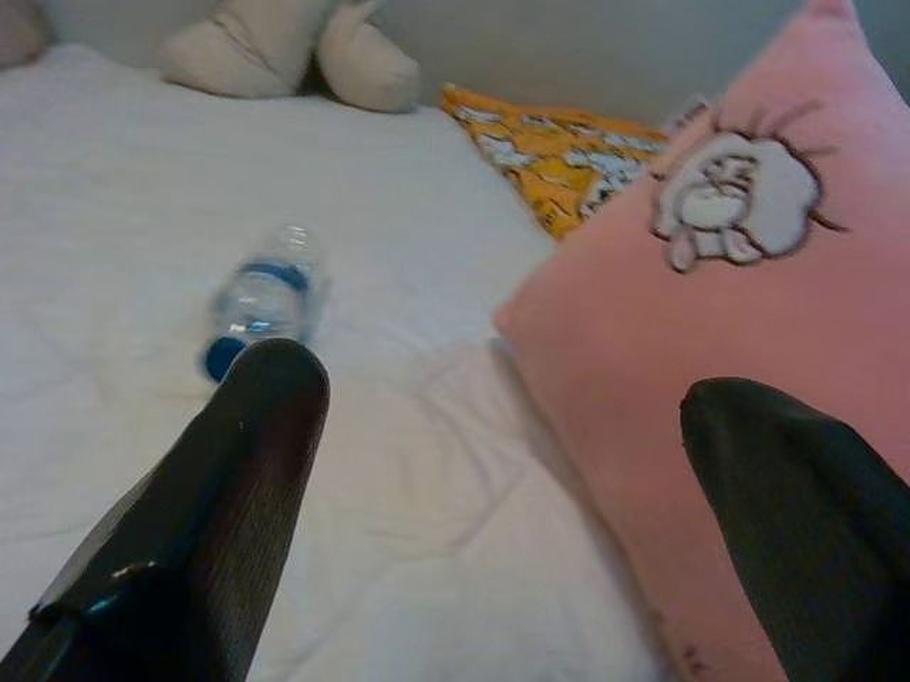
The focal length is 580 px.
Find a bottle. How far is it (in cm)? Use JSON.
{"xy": [273, 294], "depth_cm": 39.3}
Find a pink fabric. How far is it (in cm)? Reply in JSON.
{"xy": [754, 262], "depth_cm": 25.6}
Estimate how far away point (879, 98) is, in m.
0.257
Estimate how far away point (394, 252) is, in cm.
60.2
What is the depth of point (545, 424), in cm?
40.6
